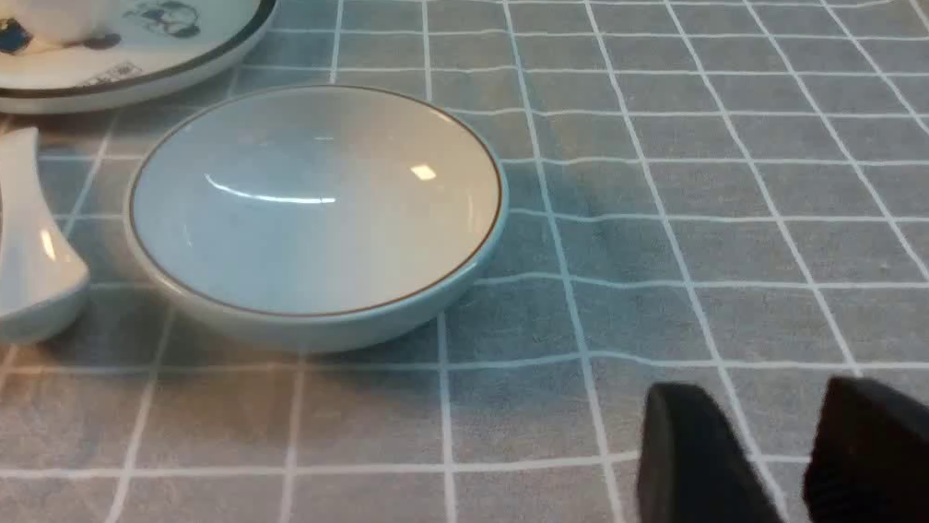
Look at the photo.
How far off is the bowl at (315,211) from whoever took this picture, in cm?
32

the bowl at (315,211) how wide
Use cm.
13

